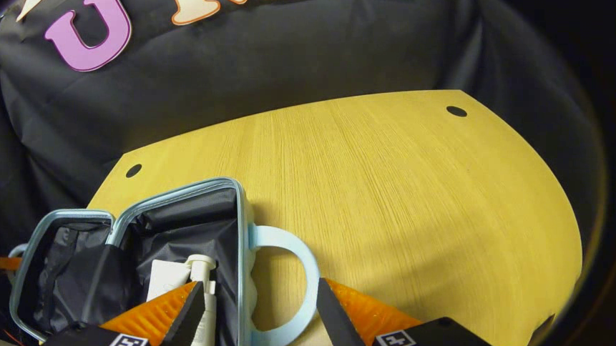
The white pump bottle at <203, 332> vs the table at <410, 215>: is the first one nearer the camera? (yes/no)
yes
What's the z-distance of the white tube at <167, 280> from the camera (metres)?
0.215 metres
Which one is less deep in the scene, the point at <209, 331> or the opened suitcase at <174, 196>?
the point at <209, 331>
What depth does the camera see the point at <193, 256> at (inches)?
9.1 inches
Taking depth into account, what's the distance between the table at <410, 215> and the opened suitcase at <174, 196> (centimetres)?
33.8 centimetres
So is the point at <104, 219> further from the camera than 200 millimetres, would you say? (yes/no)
yes
